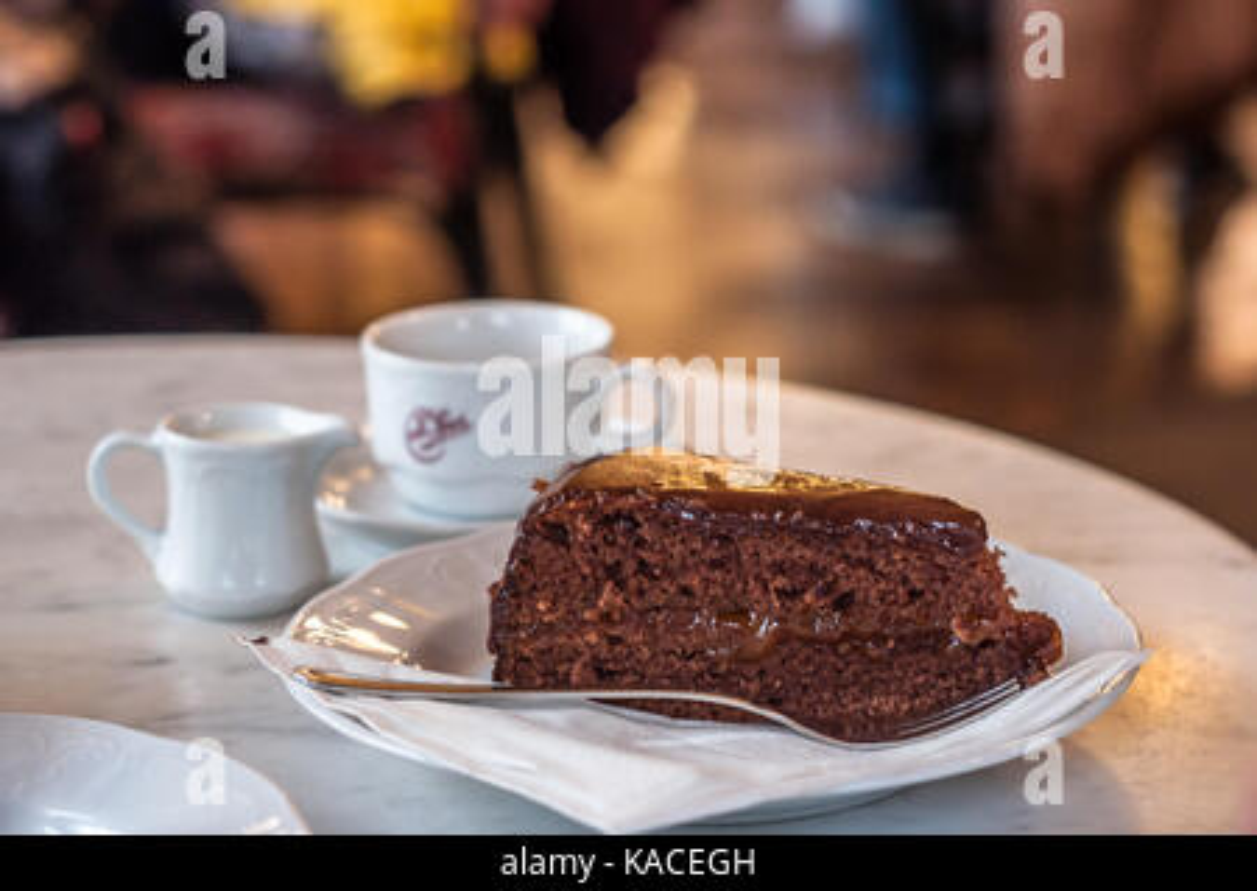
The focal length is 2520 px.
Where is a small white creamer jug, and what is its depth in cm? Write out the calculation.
Position in the image: (233, 504)
Edge pixels: (194, 610), (269, 403)
Apparent size = √((269 - 194)² + (610 - 403)²) = 220 px
Actual size ≈ 5.6 cm
Distance from the camera = focal length × actual size / apparent size = 2520 × 5.6 / 220 = 64.1 cm
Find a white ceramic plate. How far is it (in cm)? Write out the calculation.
Position in the image: (453, 643)
Edge pixels: (294, 618), (1124, 685)
Apparent size = √((1124 - 294)² + (685 - 618)²) = 833 px
Actual size ≈ 19.9 cm
Distance from the camera = focal length × actual size / apparent size = 2520 × 19.9 / 833 = 60.2 cm
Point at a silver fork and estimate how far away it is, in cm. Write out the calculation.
Position in the image: (596, 694)
Edge pixels: (294, 677), (1015, 694)
Apparent size = √((1015 - 294)² + (694 - 677)²) = 721 px
Actual size ≈ 15.7 cm
Distance from the camera = focal length × actual size / apparent size = 2520 × 15.7 / 721 = 54.9 cm
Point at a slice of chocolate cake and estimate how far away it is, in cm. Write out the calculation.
Position in the image: (758, 593)
Edge pixels: (506, 565), (1060, 632)
Apparent size = √((1060 - 506)² + (632 - 565)²) = 558 px
Actual size ≈ 12.7 cm
Distance from the camera = focal length × actual size / apparent size = 2520 × 12.7 / 558 = 57.4 cm
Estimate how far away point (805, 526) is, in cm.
56.9
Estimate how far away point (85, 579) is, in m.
0.666
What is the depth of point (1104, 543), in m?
0.680
